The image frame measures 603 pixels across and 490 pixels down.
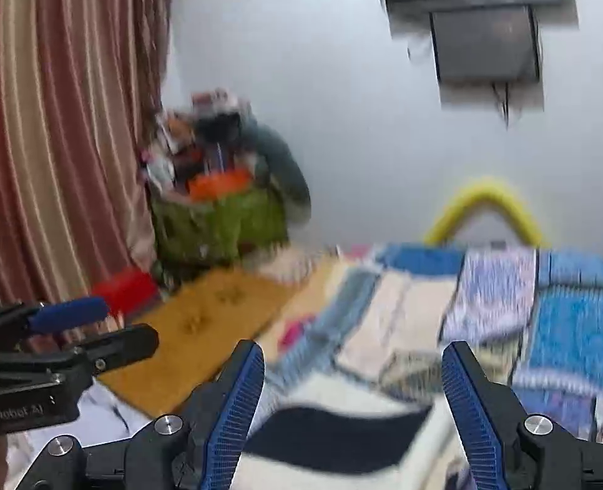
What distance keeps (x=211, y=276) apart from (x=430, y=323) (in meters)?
0.680

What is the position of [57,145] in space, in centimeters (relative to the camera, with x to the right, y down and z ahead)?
(-113.8, -45.6, 148.0)

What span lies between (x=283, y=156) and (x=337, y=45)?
57.2cm

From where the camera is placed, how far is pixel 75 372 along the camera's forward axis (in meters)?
0.138

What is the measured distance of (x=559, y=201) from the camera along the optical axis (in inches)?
50.03

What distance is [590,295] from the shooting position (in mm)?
570

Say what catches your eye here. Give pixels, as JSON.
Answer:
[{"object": "striped curtain", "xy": [0, 105]}]

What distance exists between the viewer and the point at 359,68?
154.4 cm

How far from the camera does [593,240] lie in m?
1.231

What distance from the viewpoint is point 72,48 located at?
1.482 metres

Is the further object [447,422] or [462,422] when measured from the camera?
[447,422]

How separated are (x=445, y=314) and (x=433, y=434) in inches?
17.85

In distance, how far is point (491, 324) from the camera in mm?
629

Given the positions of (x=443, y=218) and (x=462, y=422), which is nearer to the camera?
(x=462, y=422)

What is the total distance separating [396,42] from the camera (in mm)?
1411

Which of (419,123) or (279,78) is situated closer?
(419,123)

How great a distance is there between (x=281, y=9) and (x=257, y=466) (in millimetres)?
1890

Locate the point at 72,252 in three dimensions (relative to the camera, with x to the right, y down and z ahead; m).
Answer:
(-1.040, 0.025, 1.529)
